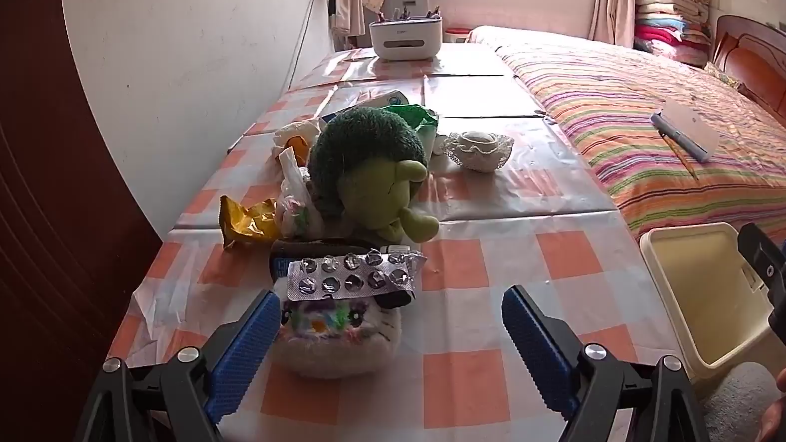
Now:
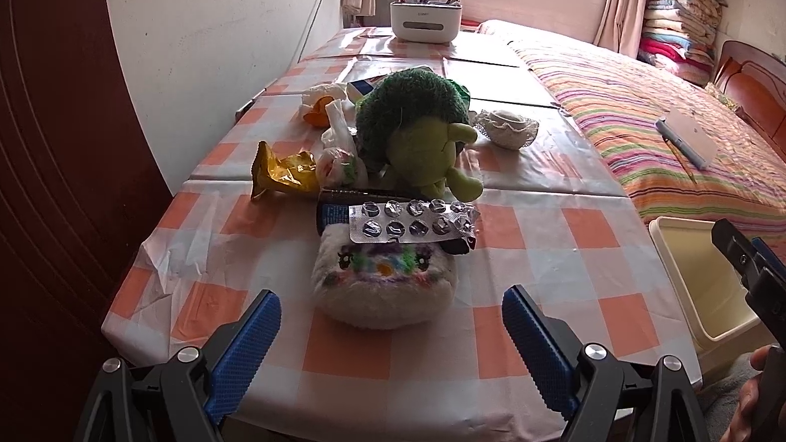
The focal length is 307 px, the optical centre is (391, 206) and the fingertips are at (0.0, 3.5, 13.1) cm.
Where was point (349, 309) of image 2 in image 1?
[291, 362]
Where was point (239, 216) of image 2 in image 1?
[213, 266]
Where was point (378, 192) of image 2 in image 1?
[329, 241]
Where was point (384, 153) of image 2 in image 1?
[338, 198]
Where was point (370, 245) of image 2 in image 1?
[305, 302]
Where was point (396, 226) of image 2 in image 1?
[330, 282]
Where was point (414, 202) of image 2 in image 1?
[351, 255]
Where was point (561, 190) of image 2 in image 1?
[537, 213]
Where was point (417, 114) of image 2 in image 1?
[359, 158]
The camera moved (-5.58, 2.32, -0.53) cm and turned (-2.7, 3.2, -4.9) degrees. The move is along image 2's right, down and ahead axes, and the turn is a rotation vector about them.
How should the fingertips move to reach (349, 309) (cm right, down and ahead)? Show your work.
Same point in image 1: (291, 362)
Lens distortion: too large to triangulate
Estimated depth ≈ 17.5 cm
Right of the camera ≈ -2.5 cm
Down from the camera ≈ 6.1 cm
From the fingertips = (right, down, depth) − fingertips = (-2.5, 6.1, 17.5) − (0.0, 3.5, 13.1) = (-2.5, 2.6, 4.4) cm
Between the fingers? no
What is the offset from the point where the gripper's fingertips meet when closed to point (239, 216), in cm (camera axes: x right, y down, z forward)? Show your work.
Same point in image 1: (213, 266)
Lens distortion: too large to triangulate
Estimated depth ≈ 27.5 cm
Right of the camera ≈ -14.9 cm
Down from the camera ≈ 1.0 cm
From the fingertips = (right, down, depth) − fingertips = (-14.9, 1.0, 27.5) − (0.0, 3.5, 13.1) = (-14.9, -2.5, 14.4) cm
Between the fingers? no
